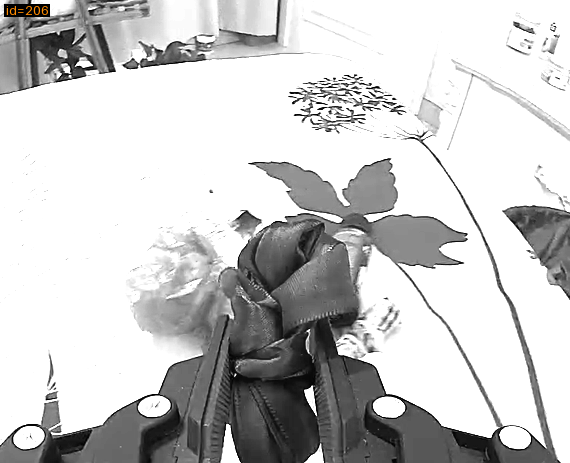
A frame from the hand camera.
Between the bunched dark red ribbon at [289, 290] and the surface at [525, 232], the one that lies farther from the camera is the surface at [525, 232].
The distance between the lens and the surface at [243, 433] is 9.6 cm.
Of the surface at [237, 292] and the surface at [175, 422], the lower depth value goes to the surface at [175, 422].
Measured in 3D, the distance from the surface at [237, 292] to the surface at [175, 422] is 4.4 cm.
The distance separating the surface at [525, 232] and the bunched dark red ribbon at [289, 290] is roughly 39.6 cm.
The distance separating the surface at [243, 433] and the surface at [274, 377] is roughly 1.7 cm.
